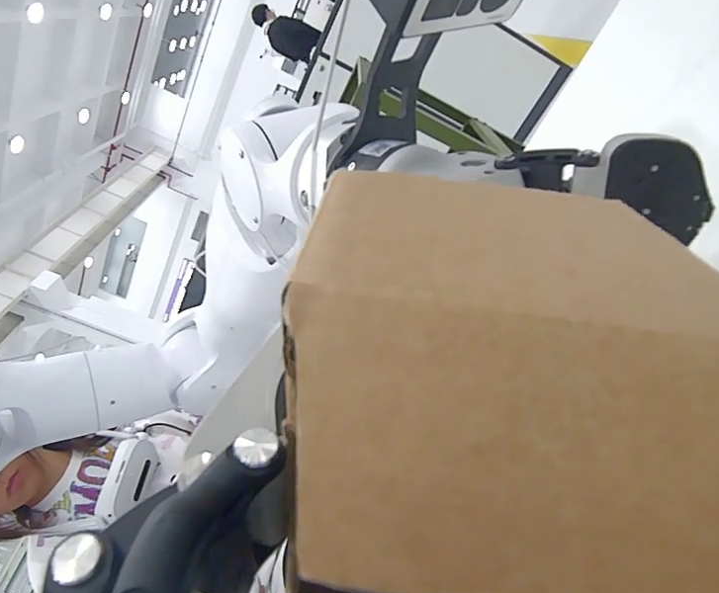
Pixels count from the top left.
1. the depth at the surface at column 283, row 186, in inches? Reply in plain English.
The distance between the lens and the surface at column 283, row 186 is 11.5 in.
2. Would the surface at column 686, row 182 be more than 4 in from the camera in this shot? Return a boolean.
True
3. What is the distance between the surface at column 133, row 211 and the surface at column 34, row 405, measured point to point, in inches? Reply in plain English.
distance from the surface at column 133, row 211 to the surface at column 34, row 405 is roughly 241.1 in
4. distance camera the surface at column 34, row 405
Answer in inches. Reply in plain English.
The depth of the surface at column 34, row 405 is 16.4 in.
5. Is the camera more than 8 in away from the surface at column 284, row 455? Return a boolean.
False
6. What's the distance to the surface at column 61, row 313 from the camera position, in inches? Reply in plain English.
Measured from the camera, the surface at column 61, row 313 is 194.0 in away.
